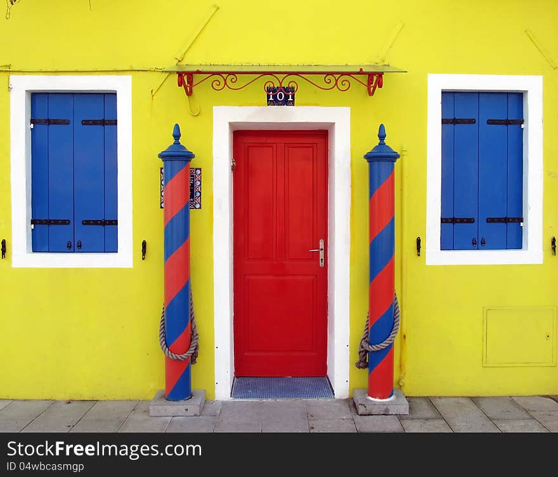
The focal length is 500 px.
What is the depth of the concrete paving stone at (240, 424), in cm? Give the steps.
Endpoints: (216, 425), (261, 425)
Actual size ≈ 34.7 cm
Size in the image = 261 − 216 = 45 px
Depth = focal length × actual size / size in the image = 500 × 34.7 / 45 = 385.6 cm
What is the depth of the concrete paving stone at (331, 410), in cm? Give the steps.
Endpoints: (306, 409), (350, 409)
Actual size ≈ 35.6 cm
Size in the image = 350 − 306 = 44 px
Depth = focal length × actual size / size in the image = 500 × 35.6 / 44 = 404.5 cm
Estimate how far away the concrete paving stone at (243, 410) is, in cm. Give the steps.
Endpoints: (220, 410), (262, 410)
Actual size ≈ 34.9 cm
Size in the image = 262 − 220 = 42 px
Depth = focal length × actual size / size in the image = 500 × 34.9 / 42 = 415.5 cm
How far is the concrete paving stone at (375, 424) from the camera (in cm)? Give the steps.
Endpoints: (355, 423), (401, 423)
Actual size ≈ 35.6 cm
Size in the image = 401 − 355 = 46 px
Depth = focal length × actual size / size in the image = 500 × 35.6 / 46 = 387.0 cm
